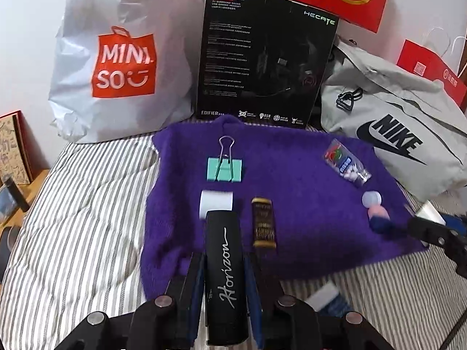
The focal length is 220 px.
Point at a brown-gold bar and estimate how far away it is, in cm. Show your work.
Position in the image: (263, 222)
Endpoints: (252, 224), (274, 223)
Size in the image = √((274 − 252)² + (224 − 223)²) = 22 px
Real size ≈ 2.3 cm
Depth = focal length × real size / size in the image = 220 × 2.3 / 22 = 23.0 cm
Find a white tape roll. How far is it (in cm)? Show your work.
Position in the image: (216, 202)
Endpoints: (199, 204), (232, 206)
Size in the image = √((232 − 199)² + (206 − 204)²) = 33 px
Real size ≈ 3.2 cm
Depth = focal length × real size / size in the image = 220 × 3.2 / 33 = 21.3 cm
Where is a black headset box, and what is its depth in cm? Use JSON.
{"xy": [263, 58], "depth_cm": 28.8}
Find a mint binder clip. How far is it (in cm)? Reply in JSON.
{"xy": [224, 168], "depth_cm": 26.5}
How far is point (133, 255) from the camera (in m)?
0.200
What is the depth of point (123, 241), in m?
0.209
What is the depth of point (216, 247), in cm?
11.8
